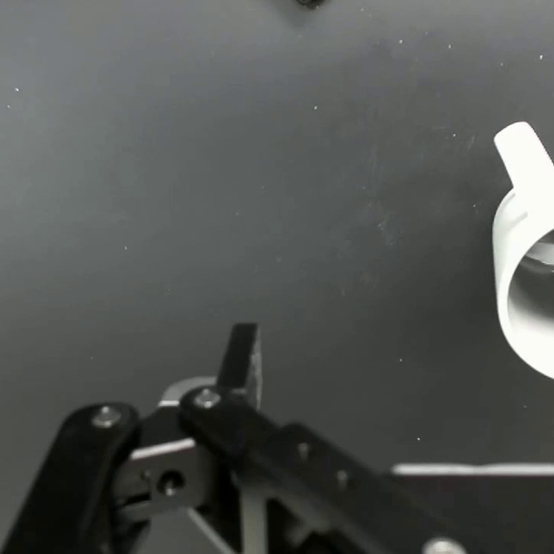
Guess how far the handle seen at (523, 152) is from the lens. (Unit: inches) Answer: Approximately 10.2 in.
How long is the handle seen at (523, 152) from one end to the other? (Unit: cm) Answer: Approximately 3.6 cm.
